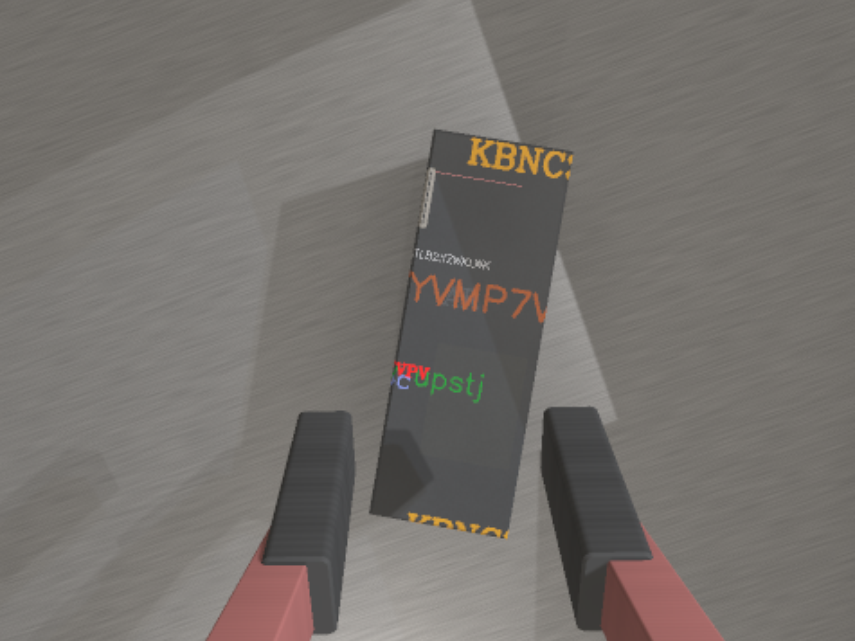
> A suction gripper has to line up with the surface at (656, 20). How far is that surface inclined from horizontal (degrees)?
0 deg
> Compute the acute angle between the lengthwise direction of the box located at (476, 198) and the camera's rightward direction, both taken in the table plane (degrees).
80 deg
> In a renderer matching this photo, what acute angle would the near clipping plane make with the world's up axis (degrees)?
84 deg
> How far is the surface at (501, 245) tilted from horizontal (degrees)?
0 deg
